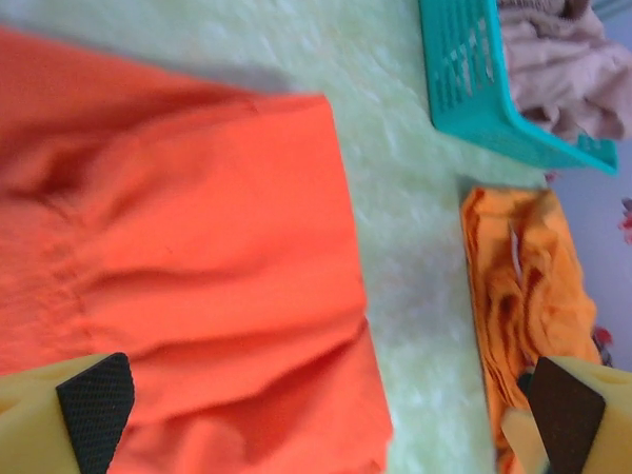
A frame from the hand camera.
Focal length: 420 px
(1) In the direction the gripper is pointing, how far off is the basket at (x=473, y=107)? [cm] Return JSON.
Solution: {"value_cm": 35.8}
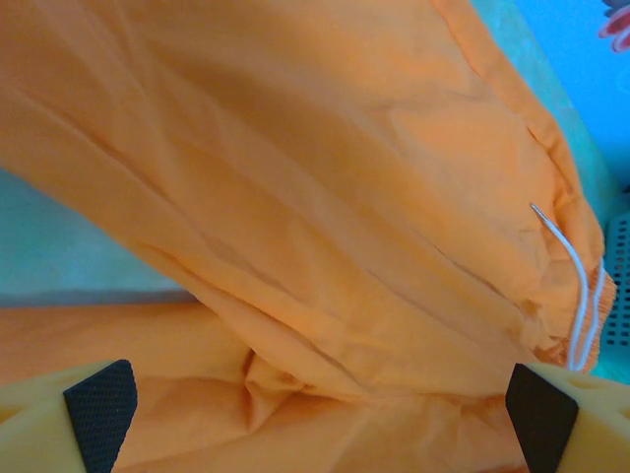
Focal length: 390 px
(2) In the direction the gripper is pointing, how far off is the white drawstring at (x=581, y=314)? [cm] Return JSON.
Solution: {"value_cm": 21.2}
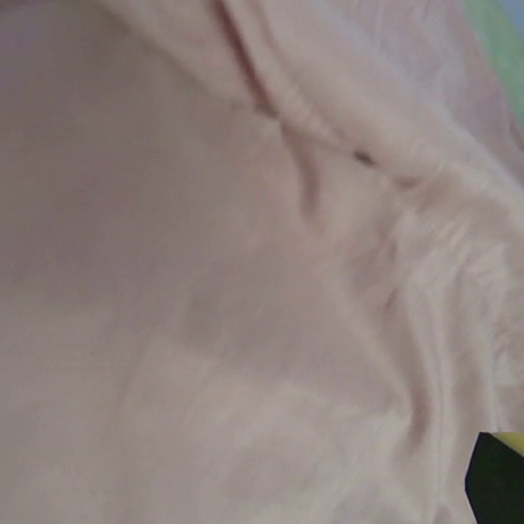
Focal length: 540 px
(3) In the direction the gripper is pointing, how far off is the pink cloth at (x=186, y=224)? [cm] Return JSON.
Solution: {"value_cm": 14.5}
